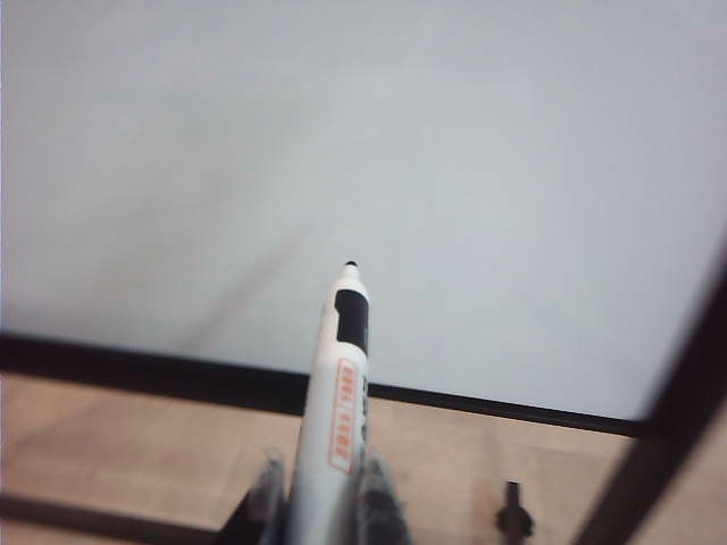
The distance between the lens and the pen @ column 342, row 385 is 12.2 cm.
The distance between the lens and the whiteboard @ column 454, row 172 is 25.8 cm.
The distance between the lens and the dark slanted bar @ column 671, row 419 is 33.1 cm.
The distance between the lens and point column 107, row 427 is 42.8 cm.
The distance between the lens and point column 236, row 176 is 28.1 cm.
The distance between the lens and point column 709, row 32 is 20.4 cm.
